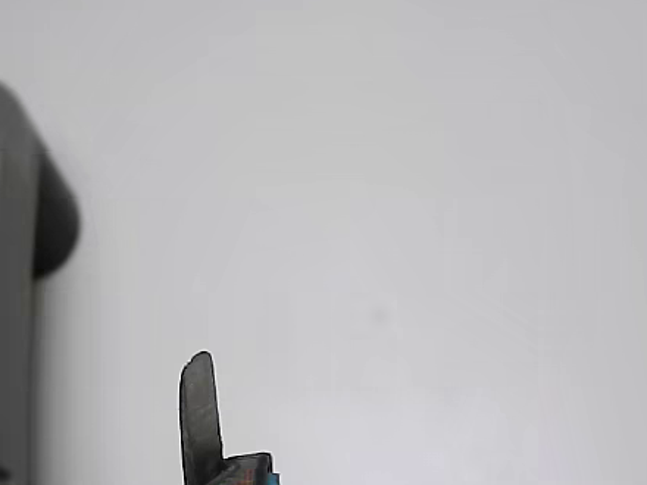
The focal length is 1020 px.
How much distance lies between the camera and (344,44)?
0.362 m

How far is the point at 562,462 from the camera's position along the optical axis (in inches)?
11.24

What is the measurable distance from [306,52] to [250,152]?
0.151ft

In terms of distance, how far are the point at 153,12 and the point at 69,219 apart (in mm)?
97

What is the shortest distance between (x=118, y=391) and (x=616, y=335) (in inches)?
6.13

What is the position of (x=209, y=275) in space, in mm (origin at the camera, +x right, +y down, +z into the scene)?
(-37, 10, 325)

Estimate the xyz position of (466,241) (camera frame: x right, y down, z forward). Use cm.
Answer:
(4.5, 0.0, 32.1)

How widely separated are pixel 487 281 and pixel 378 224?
40 mm

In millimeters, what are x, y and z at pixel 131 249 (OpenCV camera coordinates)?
(-64, 2, 332)

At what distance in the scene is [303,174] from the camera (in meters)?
0.339

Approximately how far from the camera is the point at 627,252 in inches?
12.38

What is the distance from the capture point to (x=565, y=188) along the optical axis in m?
0.327

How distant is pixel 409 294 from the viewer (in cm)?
31.5

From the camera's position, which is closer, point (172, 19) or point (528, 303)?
point (528, 303)

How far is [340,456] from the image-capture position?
29.4 centimetres

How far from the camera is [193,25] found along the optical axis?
374 millimetres

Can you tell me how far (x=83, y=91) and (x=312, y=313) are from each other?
12.7cm

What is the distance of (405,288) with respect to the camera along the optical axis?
316mm

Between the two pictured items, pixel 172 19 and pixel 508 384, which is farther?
pixel 172 19

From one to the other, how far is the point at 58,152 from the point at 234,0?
0.089 meters
